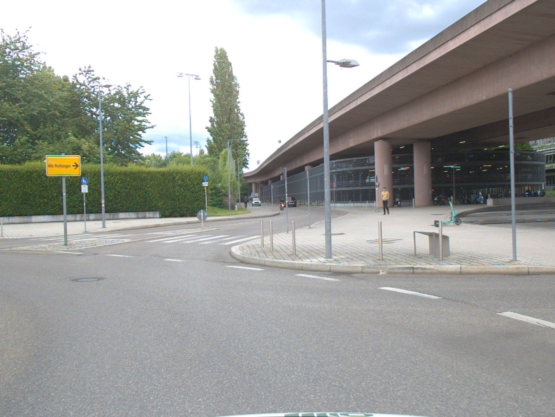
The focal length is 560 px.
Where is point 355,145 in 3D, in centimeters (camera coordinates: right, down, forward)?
(1034, -794, 7416)

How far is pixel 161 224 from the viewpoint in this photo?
37249 millimetres

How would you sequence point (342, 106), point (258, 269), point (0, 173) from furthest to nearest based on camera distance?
point (342, 106) > point (0, 173) > point (258, 269)

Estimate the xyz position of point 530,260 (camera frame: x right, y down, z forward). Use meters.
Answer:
(5.65, 1.09, 12.30)

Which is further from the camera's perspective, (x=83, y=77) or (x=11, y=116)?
(x=83, y=77)

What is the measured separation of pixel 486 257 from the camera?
517 inches

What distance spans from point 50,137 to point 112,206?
784cm

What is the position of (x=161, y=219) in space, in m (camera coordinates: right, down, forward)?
(-8.91, 0.83, 43.41)

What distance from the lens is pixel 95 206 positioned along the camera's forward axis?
42.7 metres

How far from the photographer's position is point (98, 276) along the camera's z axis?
13.7 metres

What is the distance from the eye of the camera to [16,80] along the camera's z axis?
156 ft

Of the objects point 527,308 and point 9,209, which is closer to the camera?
point 527,308

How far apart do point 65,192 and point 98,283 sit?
1235 inches

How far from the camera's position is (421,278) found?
11.3m

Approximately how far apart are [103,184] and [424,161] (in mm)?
41454

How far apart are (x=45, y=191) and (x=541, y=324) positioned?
128 ft

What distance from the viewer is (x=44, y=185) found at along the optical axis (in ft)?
134

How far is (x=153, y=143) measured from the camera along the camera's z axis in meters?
49.6

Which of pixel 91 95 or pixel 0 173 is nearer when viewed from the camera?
pixel 0 173

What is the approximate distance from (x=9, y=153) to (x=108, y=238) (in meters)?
19.9

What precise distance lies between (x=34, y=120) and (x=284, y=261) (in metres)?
38.6

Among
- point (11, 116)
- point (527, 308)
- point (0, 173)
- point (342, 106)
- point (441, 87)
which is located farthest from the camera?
point (342, 106)

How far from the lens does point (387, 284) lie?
35.6 ft
